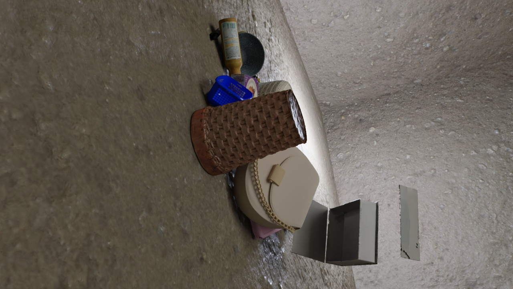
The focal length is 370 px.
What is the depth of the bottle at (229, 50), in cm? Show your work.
Opposite edges: (227, 17), (235, 74)
Real span ≈ 16.6 cm
Apparent span = √((235 − 227)² + (74 − 17)²) = 58 px
Depth = focal length × real span / apparent span = 370 × 16.6 / 58 = 105.9 cm
